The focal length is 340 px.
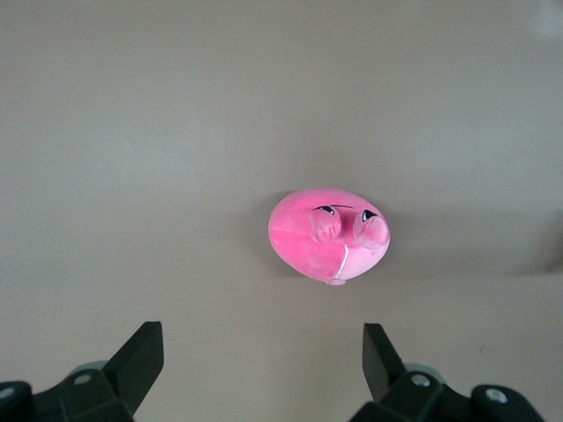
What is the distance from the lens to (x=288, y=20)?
587 millimetres

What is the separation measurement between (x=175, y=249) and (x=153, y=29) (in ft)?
1.269

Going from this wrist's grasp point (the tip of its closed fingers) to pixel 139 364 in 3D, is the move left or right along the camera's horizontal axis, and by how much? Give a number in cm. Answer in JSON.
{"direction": "left", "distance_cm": 4.5}

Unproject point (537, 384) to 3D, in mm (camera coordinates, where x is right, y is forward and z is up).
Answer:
(490, 655, -329)

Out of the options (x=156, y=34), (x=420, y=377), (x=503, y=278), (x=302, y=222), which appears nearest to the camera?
(x=420, y=377)

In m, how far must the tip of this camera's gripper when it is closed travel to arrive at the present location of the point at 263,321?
0.494

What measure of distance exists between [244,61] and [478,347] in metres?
0.685

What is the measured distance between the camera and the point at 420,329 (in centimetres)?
64.2

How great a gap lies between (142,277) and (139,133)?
0.857 feet

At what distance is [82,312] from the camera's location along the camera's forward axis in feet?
2.069

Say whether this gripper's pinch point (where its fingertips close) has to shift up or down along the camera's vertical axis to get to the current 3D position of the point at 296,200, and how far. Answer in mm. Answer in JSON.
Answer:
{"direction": "up", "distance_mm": 83}

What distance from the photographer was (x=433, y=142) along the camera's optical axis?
2.004ft

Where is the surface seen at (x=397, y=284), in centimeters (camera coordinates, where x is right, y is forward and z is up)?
(21.0, 63.4, -13.0)

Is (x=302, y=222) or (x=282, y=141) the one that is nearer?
(x=302, y=222)

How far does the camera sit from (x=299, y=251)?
19.77 inches

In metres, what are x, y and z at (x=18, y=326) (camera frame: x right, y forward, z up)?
(-0.496, 0.632, -0.209)

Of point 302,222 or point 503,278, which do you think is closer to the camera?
point 302,222

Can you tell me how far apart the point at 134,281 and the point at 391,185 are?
0.504 metres

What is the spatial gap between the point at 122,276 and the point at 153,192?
16.8 centimetres

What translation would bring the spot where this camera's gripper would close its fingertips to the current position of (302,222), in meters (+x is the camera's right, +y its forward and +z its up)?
(0.036, 0.326, 0.051)

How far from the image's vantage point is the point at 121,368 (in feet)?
0.383

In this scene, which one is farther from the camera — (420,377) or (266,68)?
(266,68)

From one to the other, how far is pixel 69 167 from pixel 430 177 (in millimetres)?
649

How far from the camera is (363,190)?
0.617 m

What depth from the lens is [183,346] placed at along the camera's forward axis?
641 millimetres

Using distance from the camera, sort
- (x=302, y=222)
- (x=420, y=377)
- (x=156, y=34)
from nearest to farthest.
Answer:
1. (x=420, y=377)
2. (x=302, y=222)
3. (x=156, y=34)

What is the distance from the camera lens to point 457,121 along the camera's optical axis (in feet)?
1.994
